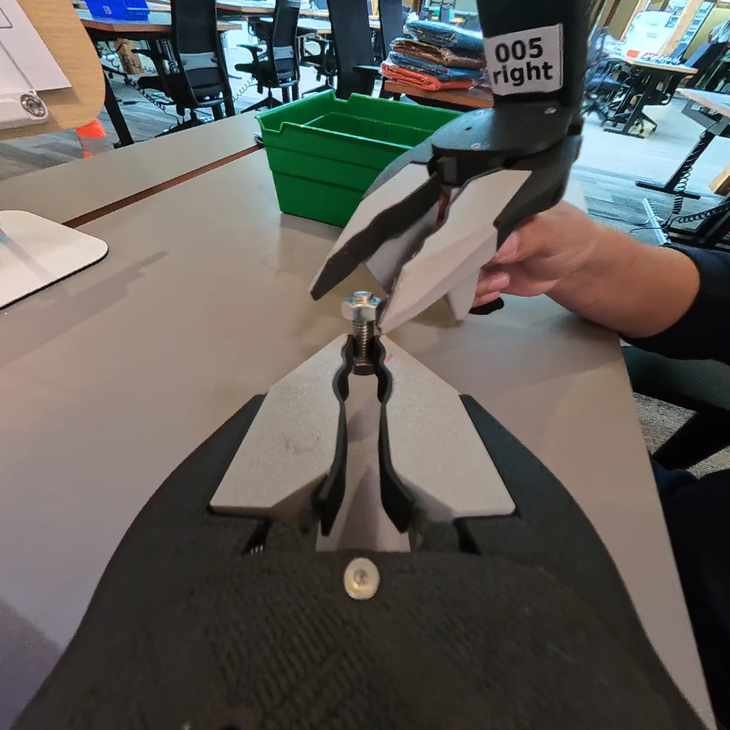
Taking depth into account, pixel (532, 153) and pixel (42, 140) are 159.8 in apart.
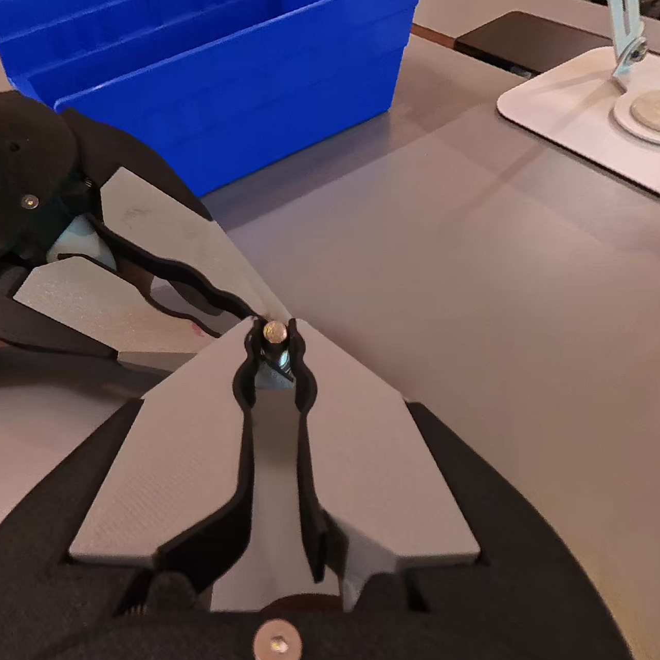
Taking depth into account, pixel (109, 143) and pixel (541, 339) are 9.6 in apart.
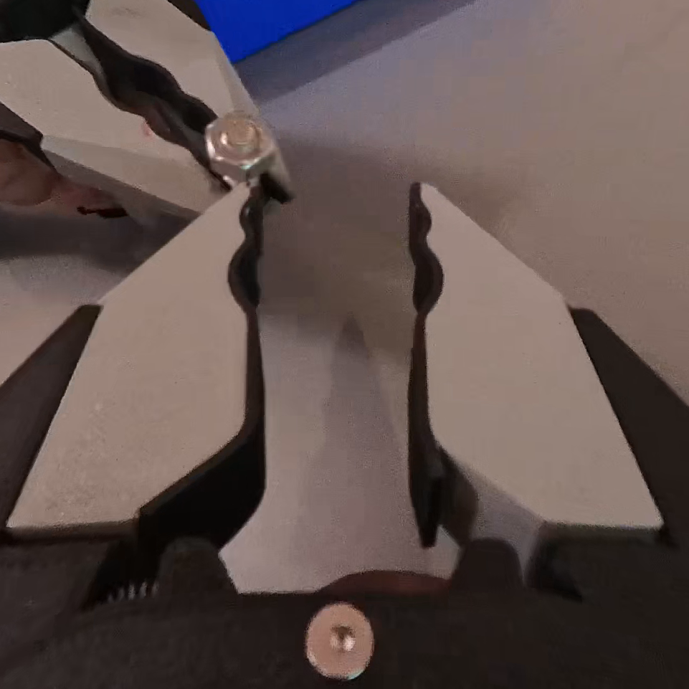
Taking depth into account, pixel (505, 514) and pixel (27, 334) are 10.5 in apart.
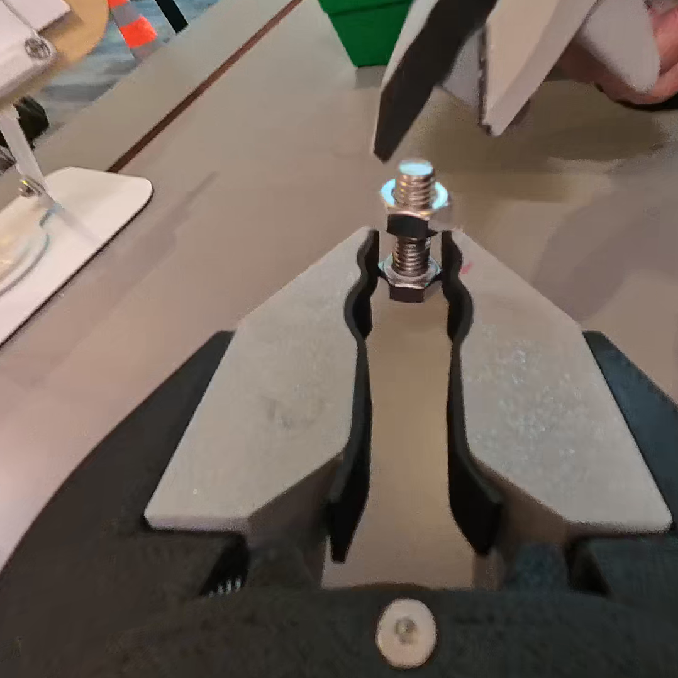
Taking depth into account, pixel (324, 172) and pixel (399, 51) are 7.6 in apart.
